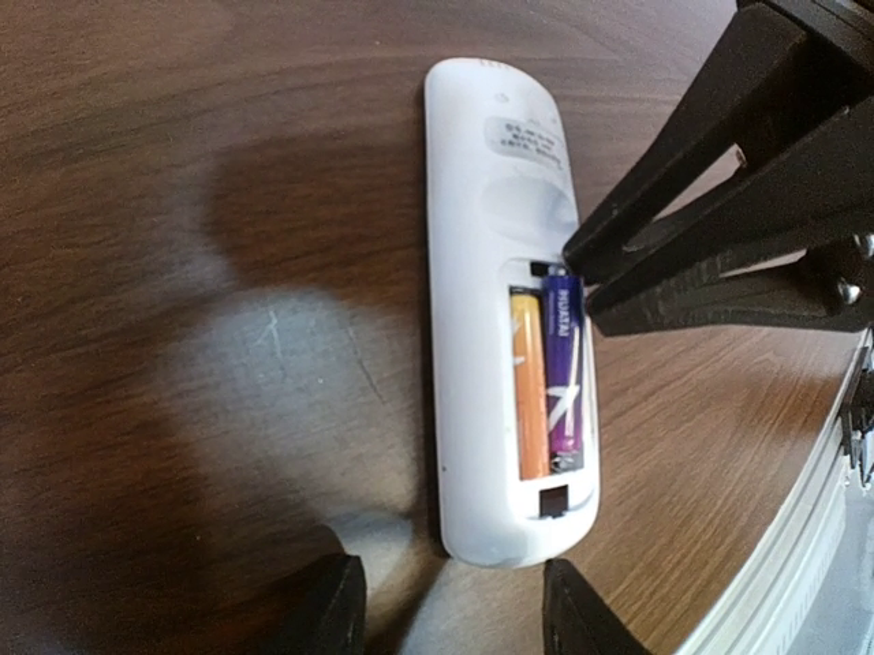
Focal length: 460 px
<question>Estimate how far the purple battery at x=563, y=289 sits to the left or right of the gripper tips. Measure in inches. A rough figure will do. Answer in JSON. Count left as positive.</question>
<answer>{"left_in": -1}</answer>
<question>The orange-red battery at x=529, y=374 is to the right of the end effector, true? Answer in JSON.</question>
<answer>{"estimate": true}</answer>
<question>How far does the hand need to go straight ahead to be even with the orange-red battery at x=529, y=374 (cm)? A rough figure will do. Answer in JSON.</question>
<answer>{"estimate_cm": 3}</answer>
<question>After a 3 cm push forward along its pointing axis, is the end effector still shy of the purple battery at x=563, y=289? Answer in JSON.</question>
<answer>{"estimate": true}</answer>
